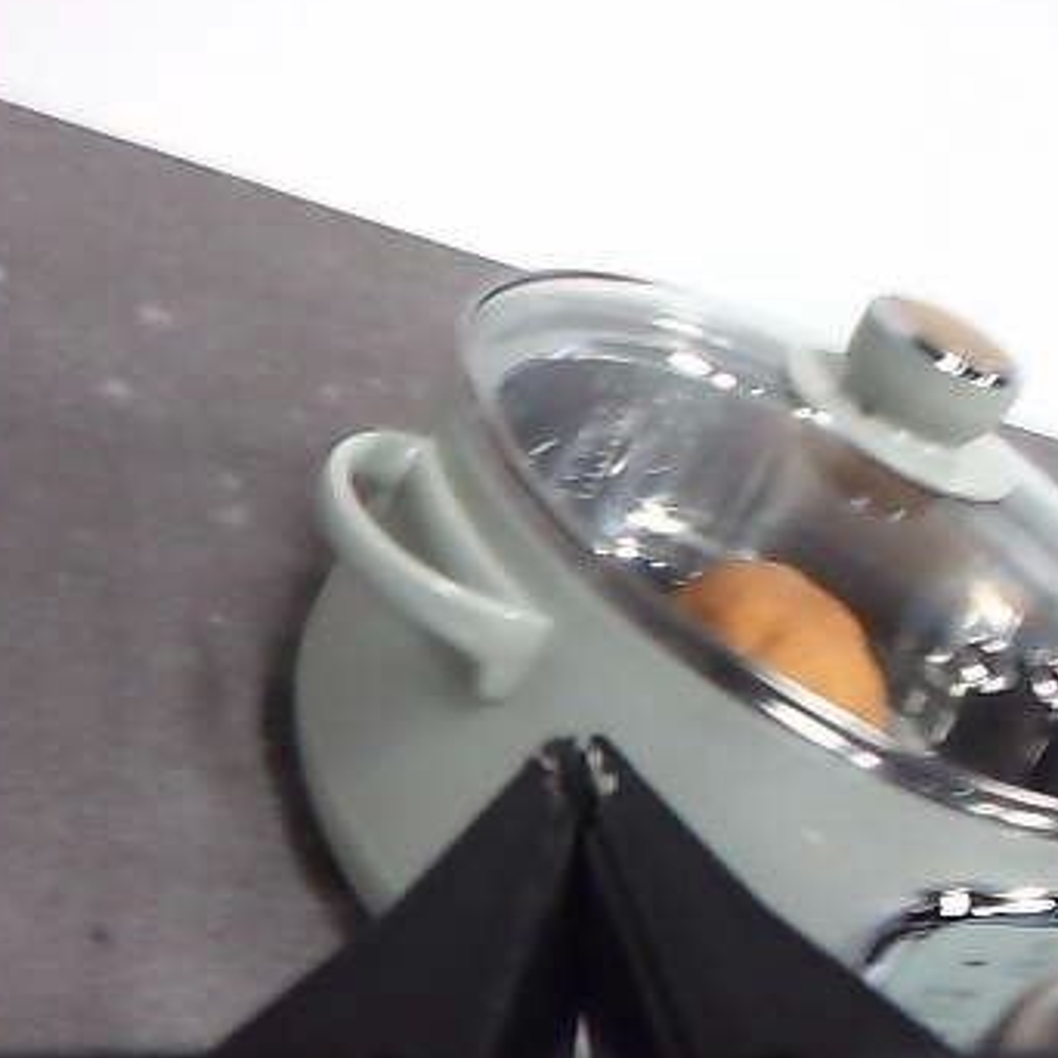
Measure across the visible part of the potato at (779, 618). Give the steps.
Real size ~ 6.3 cm
Opposite edges: (706, 571), (885, 687)
Size in the image = sqrt((885 - 706)**2 + (687 - 571)**2) = 213 px
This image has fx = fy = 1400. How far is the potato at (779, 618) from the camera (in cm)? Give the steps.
Depth = focal length * real size / size in the image = 1400 * 6.3 / 213 = 41.4 cm
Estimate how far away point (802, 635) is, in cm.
38.6
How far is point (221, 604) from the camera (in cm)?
46.5
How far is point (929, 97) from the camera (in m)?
0.887
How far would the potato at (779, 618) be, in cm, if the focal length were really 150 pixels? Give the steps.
Depth = focal length * real size / size in the image = 150 * 6.3 / 213 = 4.4 cm
